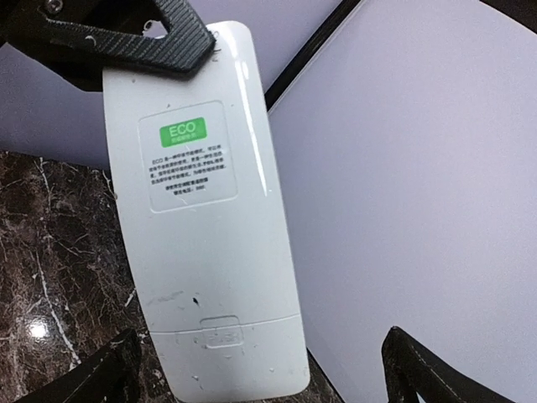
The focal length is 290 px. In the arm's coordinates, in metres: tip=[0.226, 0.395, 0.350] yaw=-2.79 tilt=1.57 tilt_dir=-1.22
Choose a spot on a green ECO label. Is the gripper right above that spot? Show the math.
Green ECO label: at (190, 130)
Going straight down, the gripper lands at: (261, 348)
Gap right in the picture ≈ -0.061 m
Gap up in the picture ≈ 0.023 m
Picture right, in the arm's axes = (cos(yaw), sin(yaw)) = (cos(-2.79), sin(-2.79)) = (-0.939, -0.344)
Picture up, in the arm's axes = (-sin(yaw), cos(yaw)) = (0.344, -0.939)
Move = gap right × picture right + gap up × picture up = -0.061 × (-0.939, -0.344) + 0.023 × (0.344, -0.939) = (0.065, -0.001) m
Goal = tip + move = (0.226, 0.395) + (0.065, -0.001) = (0.291, 0.394) m
Distance to move = √(0.065² + (-0.001)²) = 0.065 m
Lined up (within 0.02 m)? 0.065 ≥ 0.02, so no
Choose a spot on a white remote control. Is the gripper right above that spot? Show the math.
White remote control: at (193, 163)
Going straight down, the gripper lands at: (261, 348)
Gap right in the picture ≈ -0.054 m
Gap up in the picture ≈ 0.020 m
Picture right, in the arm's axes = (cos(yaw), sin(yaw)) = (cos(-2.79), sin(-2.79)) = (-0.939, -0.344)
Picture up, in the arm's axes = (-sin(yaw), cos(yaw)) = (0.344, -0.939)
Move = gap right × picture right + gap up × picture up = -0.054 × (-0.939, -0.344) + 0.020 × (0.344, -0.939) = (0.058, 0.000) m
Goal = tip + move = (0.226, 0.395) + (0.058, 0.000) = (0.284, 0.395) m
Distance to move = √(0.058² + 0.000²) = 0.058 m
Lined up (within 0.02 m)? 0.058 ≥ 0.02, so no
